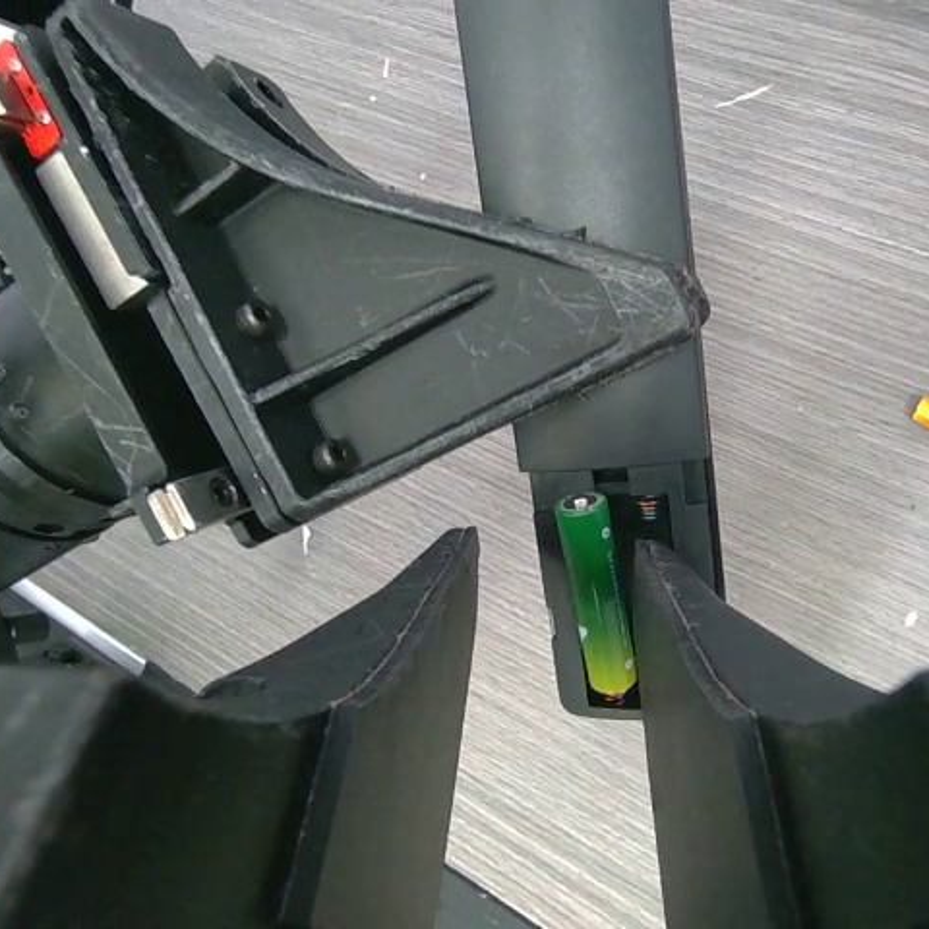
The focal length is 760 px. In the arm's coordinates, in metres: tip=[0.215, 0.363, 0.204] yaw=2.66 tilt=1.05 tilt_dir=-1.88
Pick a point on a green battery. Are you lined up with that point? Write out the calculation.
Green battery: pixel (583, 513)
Going straight down, the gripper lands at: (554, 555)
Error right in the picture ~ 0.009 m
Error up in the picture ~ 0.007 m
Picture right, in the arm's axes = (cos(yaw), sin(yaw)) = (cos(2.66), sin(2.66)) = (-0.886, 0.463)
Picture up, in the arm's axes = (-sin(yaw), cos(yaw)) = (-0.463, -0.886)
Move = error right * picture right + error up * picture up = 0.009 * (-0.886, 0.463) + 0.007 * (-0.463, -0.886) = (-0.011, -0.002) m
Target = tip + move = (0.215, 0.363) + (-0.011, -0.002) = (0.204, 0.361) m
Length of the move = sqrt((-0.011)**2 + (-0.002)**2) = 0.011 m
Lined up (within 0.02 m)? 0.011 < 0.02, so yes
